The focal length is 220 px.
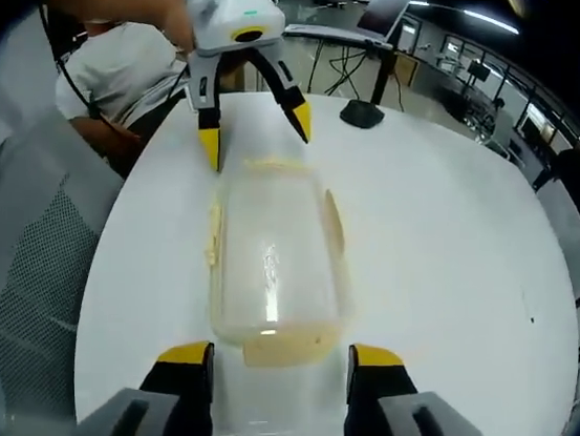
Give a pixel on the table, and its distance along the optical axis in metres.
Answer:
(444, 264), 0.198 metres

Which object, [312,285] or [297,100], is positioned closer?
[312,285]

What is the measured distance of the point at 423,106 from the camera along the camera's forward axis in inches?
98.99

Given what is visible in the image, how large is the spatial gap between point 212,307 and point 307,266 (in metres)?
0.085

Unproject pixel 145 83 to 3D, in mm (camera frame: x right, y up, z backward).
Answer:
(-468, 466, -519)

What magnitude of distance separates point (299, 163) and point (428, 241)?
0.177 meters

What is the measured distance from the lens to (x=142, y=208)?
0.202m

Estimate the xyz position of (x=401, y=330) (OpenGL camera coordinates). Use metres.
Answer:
(0.097, -0.093, -0.153)

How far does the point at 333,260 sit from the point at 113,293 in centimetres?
20.3

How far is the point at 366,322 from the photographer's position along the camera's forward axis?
157 mm

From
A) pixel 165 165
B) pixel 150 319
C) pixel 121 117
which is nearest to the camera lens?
pixel 150 319

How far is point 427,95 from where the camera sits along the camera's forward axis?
3.029 metres

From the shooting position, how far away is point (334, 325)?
15.3cm

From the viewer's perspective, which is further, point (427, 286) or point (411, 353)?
point (427, 286)

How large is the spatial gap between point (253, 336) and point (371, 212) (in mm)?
170

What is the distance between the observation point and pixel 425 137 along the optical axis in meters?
0.378

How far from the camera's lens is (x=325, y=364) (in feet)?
0.443

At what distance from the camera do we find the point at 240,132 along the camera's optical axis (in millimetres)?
296
